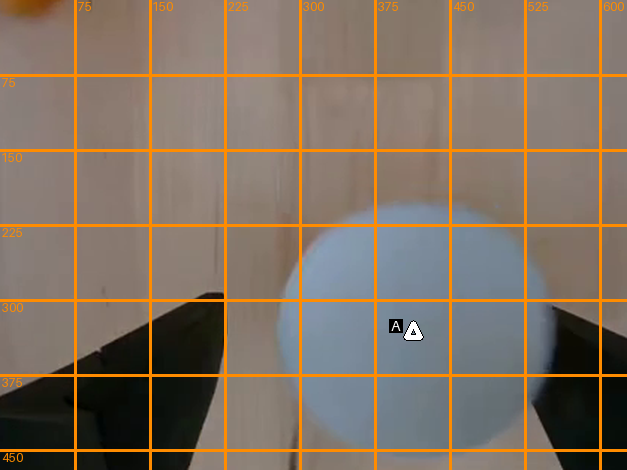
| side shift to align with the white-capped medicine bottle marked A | Right 0.005 m |
